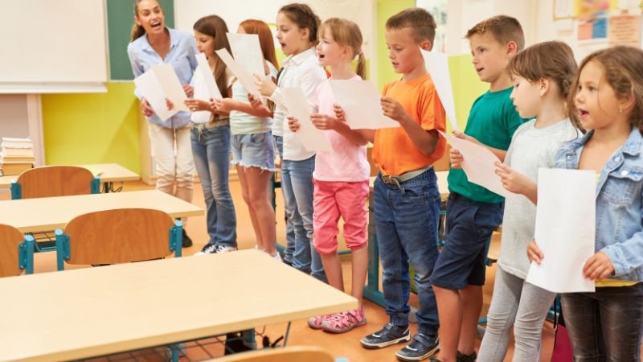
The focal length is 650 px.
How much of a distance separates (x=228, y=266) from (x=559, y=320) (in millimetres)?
1204

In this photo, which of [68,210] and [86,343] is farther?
[68,210]

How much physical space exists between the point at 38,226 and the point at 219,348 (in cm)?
94

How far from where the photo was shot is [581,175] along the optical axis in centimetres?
143

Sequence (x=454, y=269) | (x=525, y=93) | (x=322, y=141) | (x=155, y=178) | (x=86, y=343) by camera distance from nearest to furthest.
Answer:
1. (x=86, y=343)
2. (x=525, y=93)
3. (x=454, y=269)
4. (x=322, y=141)
5. (x=155, y=178)

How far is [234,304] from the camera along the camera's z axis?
1.43 metres

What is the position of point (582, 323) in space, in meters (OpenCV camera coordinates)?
(0.67, 0.37, 1.68)

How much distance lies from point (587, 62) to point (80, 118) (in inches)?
258

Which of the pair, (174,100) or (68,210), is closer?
(68,210)

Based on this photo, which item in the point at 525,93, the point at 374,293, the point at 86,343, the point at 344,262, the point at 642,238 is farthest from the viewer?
the point at 344,262

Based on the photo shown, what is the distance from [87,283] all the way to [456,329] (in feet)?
4.37

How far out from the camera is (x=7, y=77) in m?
6.55

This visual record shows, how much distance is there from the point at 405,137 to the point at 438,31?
14.8ft

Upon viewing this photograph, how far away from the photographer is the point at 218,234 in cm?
419

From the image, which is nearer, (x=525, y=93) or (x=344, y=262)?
(x=525, y=93)

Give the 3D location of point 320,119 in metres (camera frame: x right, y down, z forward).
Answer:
(0.00, -0.25, 2.64)

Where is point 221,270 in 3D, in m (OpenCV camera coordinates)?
(-0.26, 0.24, 1.71)

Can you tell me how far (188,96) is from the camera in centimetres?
404

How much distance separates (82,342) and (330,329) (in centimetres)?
179

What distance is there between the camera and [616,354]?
5.24ft

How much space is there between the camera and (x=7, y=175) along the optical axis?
3.84 metres

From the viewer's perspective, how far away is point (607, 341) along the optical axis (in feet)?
5.28

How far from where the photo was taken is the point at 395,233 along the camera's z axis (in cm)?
260
